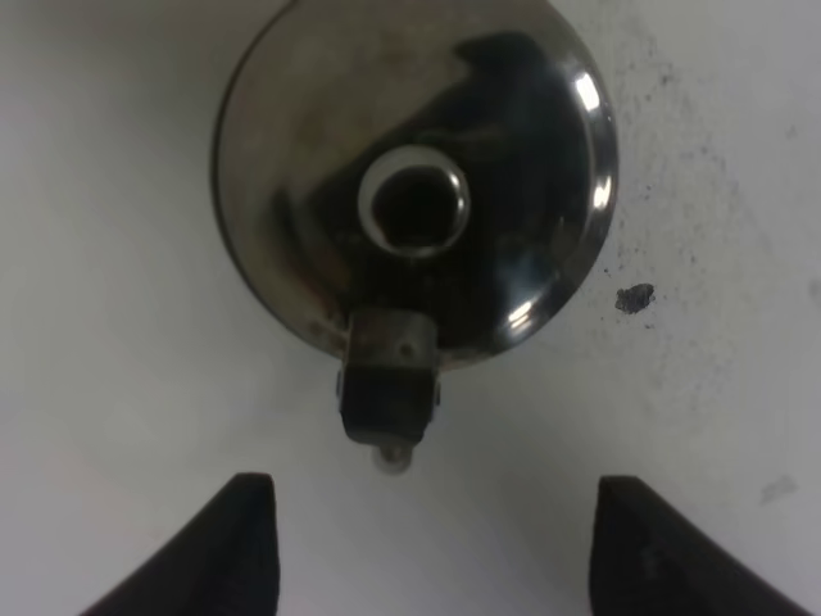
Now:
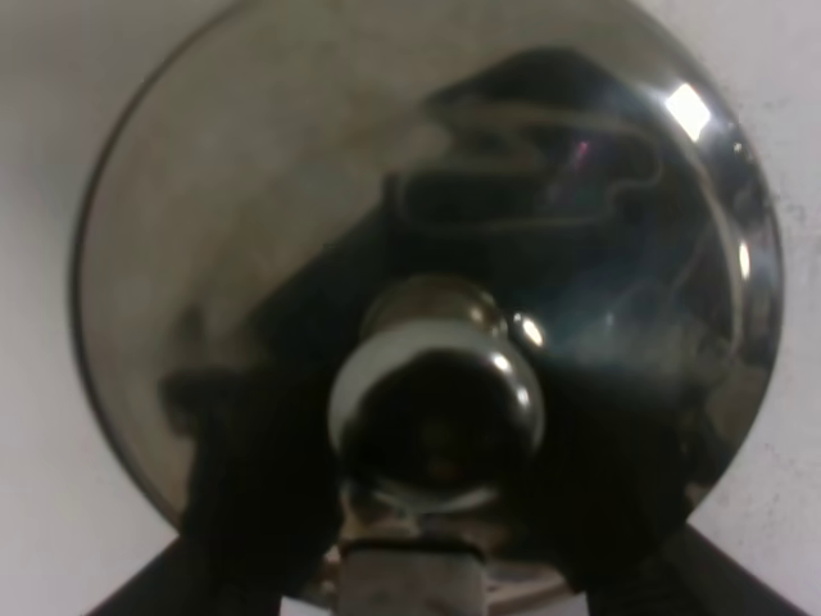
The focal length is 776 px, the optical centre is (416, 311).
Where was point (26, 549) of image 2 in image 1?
[124, 389]
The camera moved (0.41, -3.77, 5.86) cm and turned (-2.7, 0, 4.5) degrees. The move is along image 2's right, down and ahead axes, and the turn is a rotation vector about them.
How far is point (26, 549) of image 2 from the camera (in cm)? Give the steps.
In image 1: (124, 389)
Lens distortion: small
Without the rotation = (124, 389) rotated by (2.7, 0, -4.5) degrees = (131, 375)
Disparity in y = 375 - 549 = -174 px
Pixels from centre = 375 - 311 = 64 px
Depth = (focal length × move down - pixels from centre × move ahead) / disparity = (776 × (-3.77) - 64 × 5.86) / (-174) = (-2925.52 - 375.04) / (-174) = -3300.56 / (-174) = 19.0 cm
